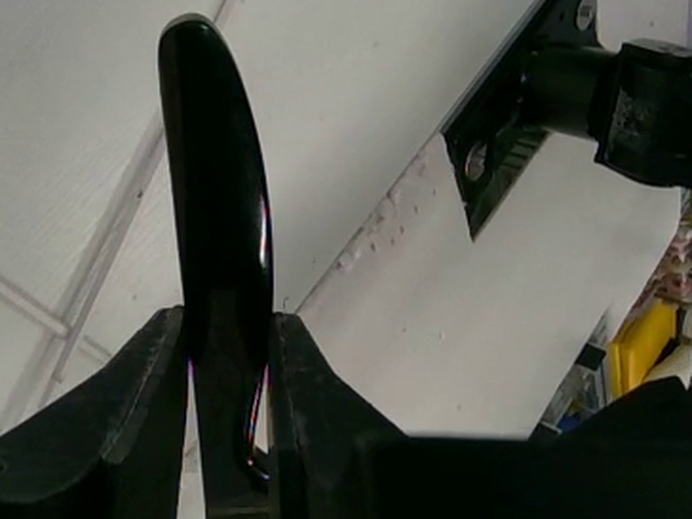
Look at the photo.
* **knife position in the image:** x=215, y=185
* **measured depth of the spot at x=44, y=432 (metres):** 0.081
